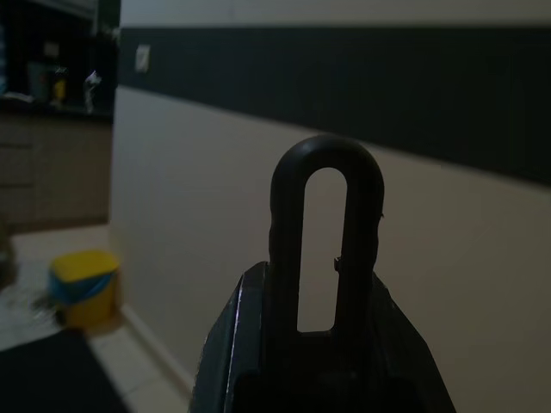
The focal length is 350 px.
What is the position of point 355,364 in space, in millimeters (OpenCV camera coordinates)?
(17, 35, 76)

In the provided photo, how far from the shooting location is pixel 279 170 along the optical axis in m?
0.07

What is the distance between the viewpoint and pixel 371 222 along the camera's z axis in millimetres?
73

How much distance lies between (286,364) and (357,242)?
3.0 cm

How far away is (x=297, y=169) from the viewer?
69 mm

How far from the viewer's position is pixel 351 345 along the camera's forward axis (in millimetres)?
76

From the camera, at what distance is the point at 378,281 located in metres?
0.09

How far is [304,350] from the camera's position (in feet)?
0.25

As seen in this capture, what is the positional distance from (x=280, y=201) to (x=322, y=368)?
3.7cm

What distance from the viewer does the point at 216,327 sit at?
0.08 m

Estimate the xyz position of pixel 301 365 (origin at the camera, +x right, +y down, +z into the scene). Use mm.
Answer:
(5, 35, 75)

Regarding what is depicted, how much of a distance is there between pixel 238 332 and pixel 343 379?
2.5 cm

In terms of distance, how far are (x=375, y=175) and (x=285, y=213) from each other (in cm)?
2.0

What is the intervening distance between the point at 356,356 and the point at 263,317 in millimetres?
22

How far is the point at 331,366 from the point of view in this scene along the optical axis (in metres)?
0.07

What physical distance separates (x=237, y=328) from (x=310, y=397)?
2.1 cm

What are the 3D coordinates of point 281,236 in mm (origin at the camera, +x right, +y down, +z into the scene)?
(1, 7, 71)

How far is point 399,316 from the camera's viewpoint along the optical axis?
0.08 m
